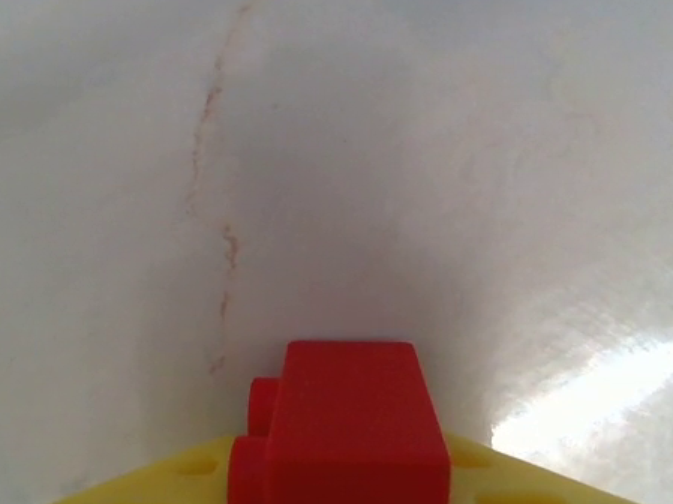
A string stretched from the red brick seen at (346, 447) to point (441, 56) would measure 54 millimeters.
A string stretched from point (577, 356) to point (140, 167) would measure 72 millimeters.
A string stretched from point (261, 2) to point (531, 342) would measure 64 millimeters.
A string stretched from point (203, 134) to point (507, 105) would measure 43 millimeters.
In camera coordinates, point (140, 167) has a depth of 83 millimeters.
The photo places the red brick seen at (346, 447) at a depth of 63 millimeters.
